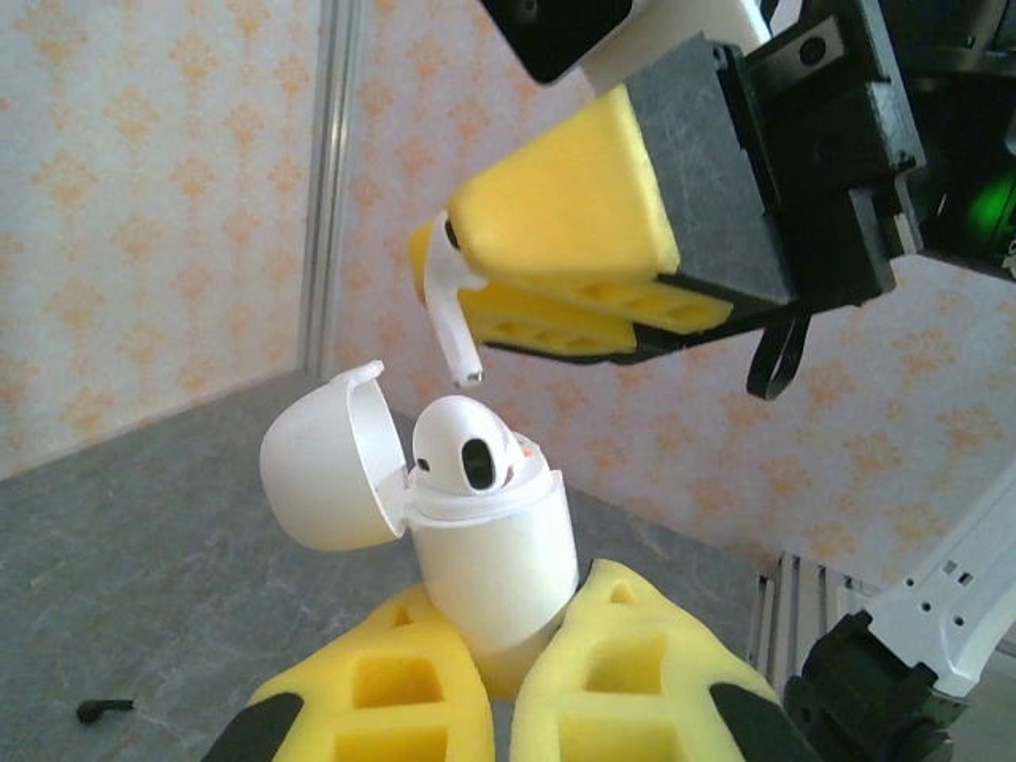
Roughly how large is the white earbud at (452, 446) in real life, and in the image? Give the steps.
Real size ≈ 1.3 cm
Edges: (413, 446), (519, 446)
Size in the image = 519 − 413 = 106 px
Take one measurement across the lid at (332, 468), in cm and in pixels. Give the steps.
Real size ≈ 2.0 cm
Edges: (315, 391), (351, 548)
Size in the image = √((351 − 315)² + (548 − 391)²) = 161 px
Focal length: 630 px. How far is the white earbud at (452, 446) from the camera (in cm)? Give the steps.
Distance = focal length × real size ÷ size in the image = 630 × 1.3 ÷ 106 = 7.7 cm
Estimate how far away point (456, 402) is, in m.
0.076
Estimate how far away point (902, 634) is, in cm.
40.3
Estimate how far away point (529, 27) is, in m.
0.175
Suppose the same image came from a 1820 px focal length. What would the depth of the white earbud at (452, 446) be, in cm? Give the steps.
Distance = focal length × real size ÷ size in the image = 1820 × 1.3 ÷ 106 = 22.3 cm
